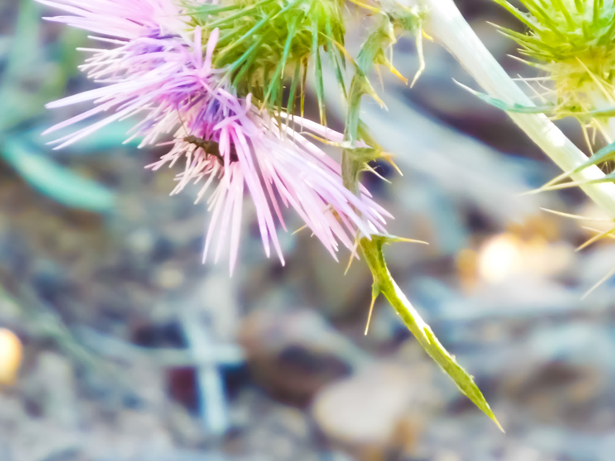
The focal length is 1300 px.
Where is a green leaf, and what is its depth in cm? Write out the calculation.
Position in the image: (417, 323)
Edges: (358, 242), (500, 429)
Size in the image = √((500 − 358)² + (429 − 242)²) = 235 px
Actual size ≈ 2.0 cm
Distance = focal length × actual size ÷ size in the image = 1300 × 2.0 ÷ 235 = 11.1 cm
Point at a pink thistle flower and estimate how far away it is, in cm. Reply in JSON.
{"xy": [185, 90], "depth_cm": 11.9}
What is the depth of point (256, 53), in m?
0.120
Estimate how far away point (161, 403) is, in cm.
24.1
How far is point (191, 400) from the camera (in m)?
0.244
